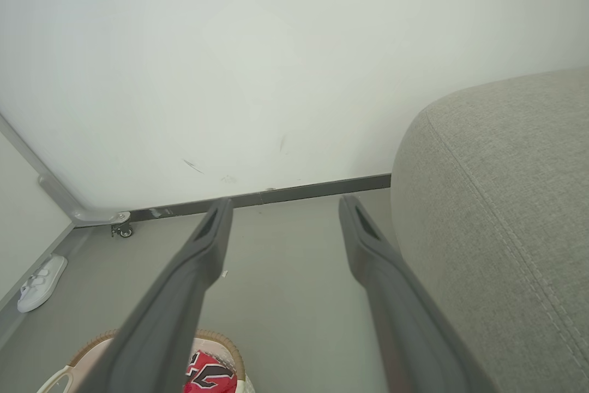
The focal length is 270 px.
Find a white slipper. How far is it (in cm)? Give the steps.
Position in the image: (41, 276)
Opposite edges: (32, 275), (52, 293)
Size in the image = sqrt((52 - 32)^2 + (293 - 275)^2) = 27 px
Physical size: about 7.4 cm
Distance from the camera = focal length * physical size / size in the image = 270 * 7.4 / 27 = 74.0 cm
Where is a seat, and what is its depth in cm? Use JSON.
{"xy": [510, 191], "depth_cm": 20.9}
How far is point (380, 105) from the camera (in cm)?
57.9
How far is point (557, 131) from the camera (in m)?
0.221
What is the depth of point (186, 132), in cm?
67.2
